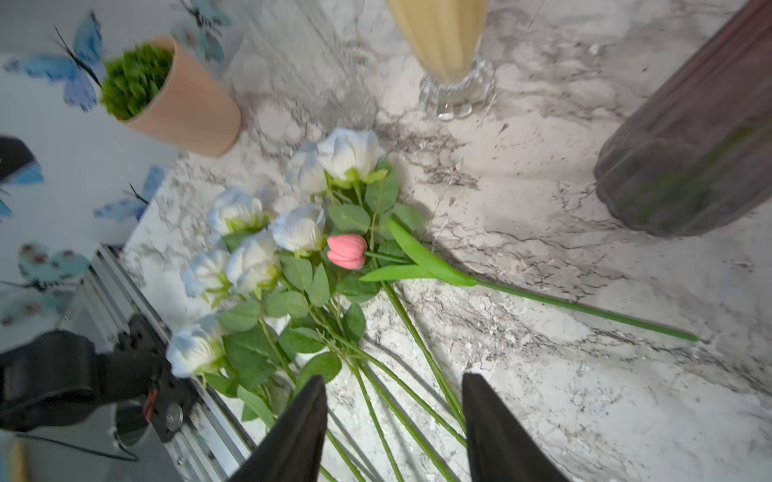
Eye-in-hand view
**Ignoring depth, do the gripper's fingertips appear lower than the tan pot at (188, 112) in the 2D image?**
Yes.

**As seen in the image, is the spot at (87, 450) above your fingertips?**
No.

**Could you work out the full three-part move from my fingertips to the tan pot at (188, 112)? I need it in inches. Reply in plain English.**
Shift 11.0 inches to the left, 2.7 inches up and 13.4 inches forward.

